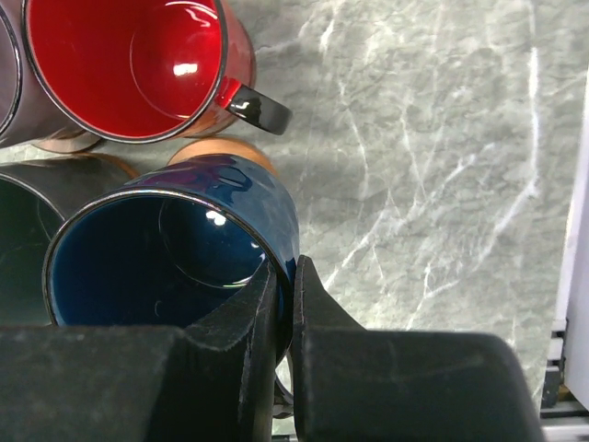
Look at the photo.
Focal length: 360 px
**Question:** In this picture, how far from the camera is point column 268, row 373 (millimeters)? A rough figure will do.
**Answer:** 83 mm.

**Question:** Please report how much more distance separates the camera from point column 395, row 86 than from point column 181, row 272. [millimeters] A rough figure will do.
**Answer:** 55 mm.

**Question:** For this image, determine the depth of point column 532, row 142. [millimeters] A rough figure will do.
**Answer:** 256 mm.

**Question:** Report the point-to-point distance between point column 532, row 142 and point column 430, row 191. [millimeters] A rough figure will do.
**Answer:** 79 mm.

**Question:** distance from camera to point column 563, row 123 (millimeters)? A rough figure will do.
**Answer:** 253 mm.

**Question:** Estimate the distance between the camera and point column 182, row 142. [millimeters] A rough figure will do.
**Answer:** 255 mm.

**Question:** point column 430, row 191 further than 560 mm from cam
Write 1 for yes and 0 for no.
**Answer:** 0

